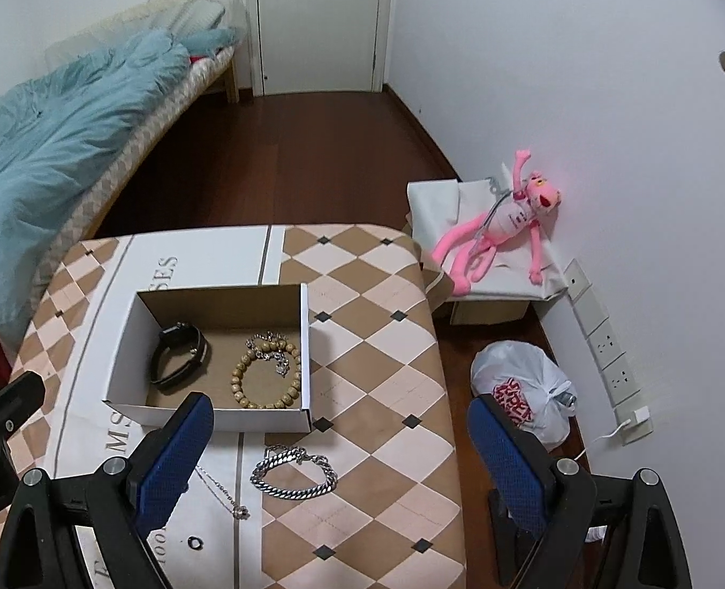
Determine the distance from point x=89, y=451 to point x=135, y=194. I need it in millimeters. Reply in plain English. The distance of point x=89, y=451 from point x=135, y=194 is about 1371 mm.
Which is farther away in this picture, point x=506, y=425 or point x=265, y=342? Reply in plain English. Measured from the camera, the farther of point x=506, y=425 and point x=265, y=342 is point x=265, y=342.
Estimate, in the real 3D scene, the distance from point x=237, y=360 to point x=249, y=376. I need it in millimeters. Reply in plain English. From point x=237, y=360 to point x=249, y=376 it is 24 mm.
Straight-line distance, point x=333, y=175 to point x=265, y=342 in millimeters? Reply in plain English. The distance from point x=333, y=175 to point x=265, y=342 is 1155 mm.
